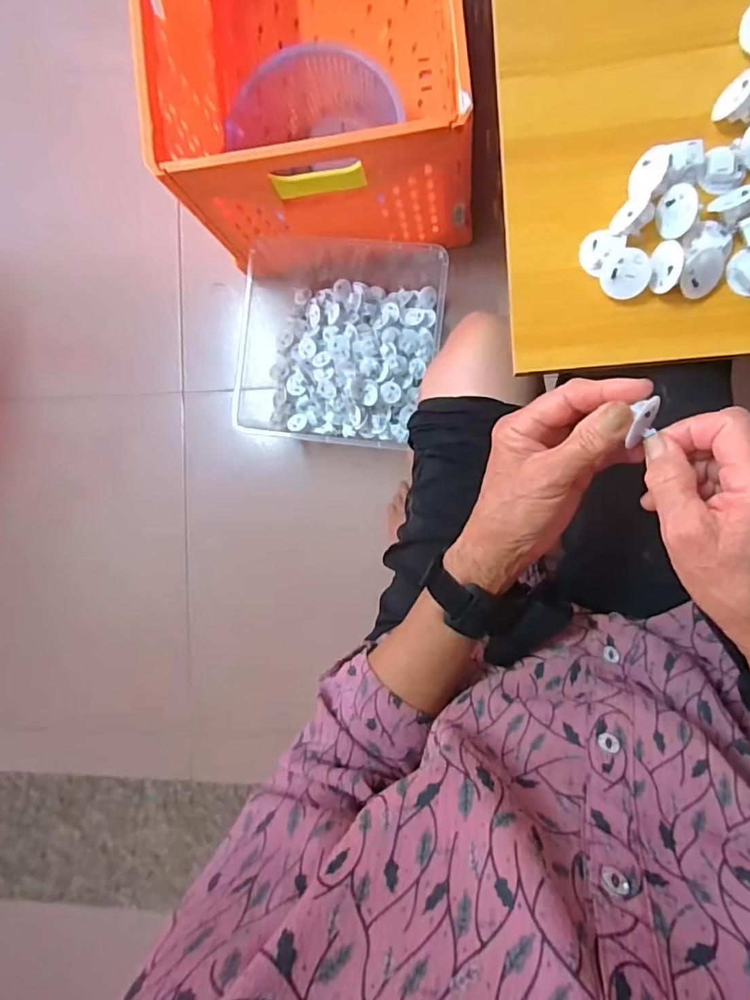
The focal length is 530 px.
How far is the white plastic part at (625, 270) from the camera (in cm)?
36.8
